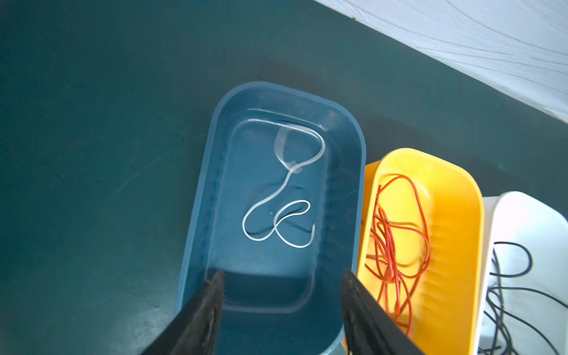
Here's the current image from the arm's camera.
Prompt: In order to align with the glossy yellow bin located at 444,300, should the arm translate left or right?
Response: Right

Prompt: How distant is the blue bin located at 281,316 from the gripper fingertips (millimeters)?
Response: 172 millimeters

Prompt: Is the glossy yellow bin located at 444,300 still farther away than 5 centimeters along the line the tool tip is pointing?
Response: Yes

